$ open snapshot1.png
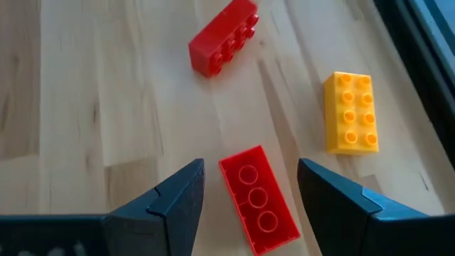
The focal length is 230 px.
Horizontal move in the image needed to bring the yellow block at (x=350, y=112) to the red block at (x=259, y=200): left.
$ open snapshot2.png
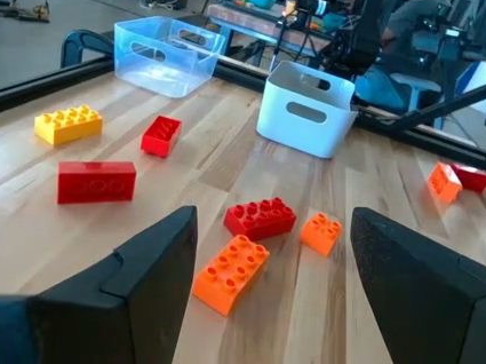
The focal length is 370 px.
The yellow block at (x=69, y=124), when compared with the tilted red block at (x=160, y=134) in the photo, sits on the left.
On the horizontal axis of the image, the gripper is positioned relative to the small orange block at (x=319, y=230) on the left.
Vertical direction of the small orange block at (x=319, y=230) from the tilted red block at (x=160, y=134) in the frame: down
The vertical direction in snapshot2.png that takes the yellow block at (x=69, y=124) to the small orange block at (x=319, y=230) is down.
